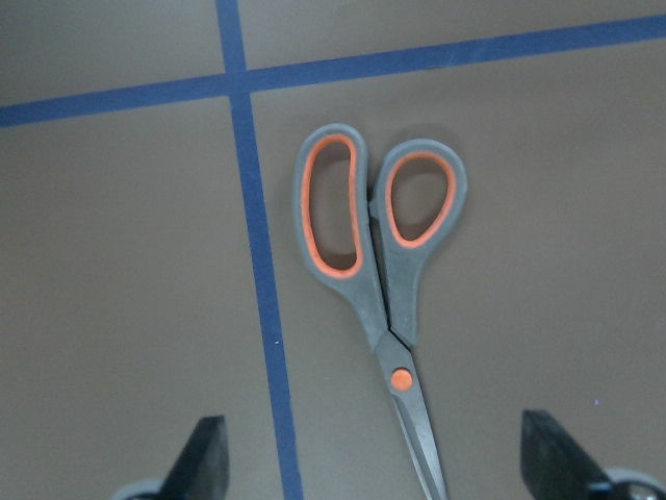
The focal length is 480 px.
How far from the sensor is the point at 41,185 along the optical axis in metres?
0.235

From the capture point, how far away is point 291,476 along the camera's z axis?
243 mm

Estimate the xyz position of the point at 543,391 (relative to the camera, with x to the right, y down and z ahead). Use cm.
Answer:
(9.9, 6.6, 22.9)

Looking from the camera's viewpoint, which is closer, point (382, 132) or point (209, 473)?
point (209, 473)

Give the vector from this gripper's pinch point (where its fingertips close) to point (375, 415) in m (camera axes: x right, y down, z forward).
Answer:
(0.008, 0.022, 0.076)

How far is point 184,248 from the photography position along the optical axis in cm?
23.4

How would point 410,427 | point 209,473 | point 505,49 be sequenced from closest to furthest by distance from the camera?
point 209,473, point 505,49, point 410,427

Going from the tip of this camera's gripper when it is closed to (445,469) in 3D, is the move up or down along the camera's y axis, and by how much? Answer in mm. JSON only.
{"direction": "down", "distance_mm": 49}

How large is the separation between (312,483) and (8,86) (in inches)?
9.63

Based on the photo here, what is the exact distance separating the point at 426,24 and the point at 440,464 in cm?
20.7

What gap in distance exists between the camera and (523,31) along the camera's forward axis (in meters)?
0.213

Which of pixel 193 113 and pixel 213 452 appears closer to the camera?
pixel 213 452

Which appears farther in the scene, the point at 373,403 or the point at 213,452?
the point at 373,403

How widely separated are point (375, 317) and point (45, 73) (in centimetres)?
19.4

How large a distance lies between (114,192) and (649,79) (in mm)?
250

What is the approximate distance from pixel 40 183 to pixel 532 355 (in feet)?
0.822

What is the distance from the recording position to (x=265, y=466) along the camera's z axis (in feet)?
0.799

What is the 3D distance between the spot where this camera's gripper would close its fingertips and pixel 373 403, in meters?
0.078

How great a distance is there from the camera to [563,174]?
8.58 inches

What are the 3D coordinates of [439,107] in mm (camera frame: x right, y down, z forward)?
(48, -65, 219)

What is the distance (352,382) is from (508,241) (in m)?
0.100

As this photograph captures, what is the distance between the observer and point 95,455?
24.9cm

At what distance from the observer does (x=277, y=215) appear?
0.752 ft

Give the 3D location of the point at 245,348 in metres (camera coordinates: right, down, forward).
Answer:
(-0.044, 0.047, 0.237)

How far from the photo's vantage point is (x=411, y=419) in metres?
0.233

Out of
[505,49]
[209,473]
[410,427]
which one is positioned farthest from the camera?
[410,427]

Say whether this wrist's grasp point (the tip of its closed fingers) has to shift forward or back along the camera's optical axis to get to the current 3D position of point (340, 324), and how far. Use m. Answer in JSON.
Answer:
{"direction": "forward", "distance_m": 0.073}
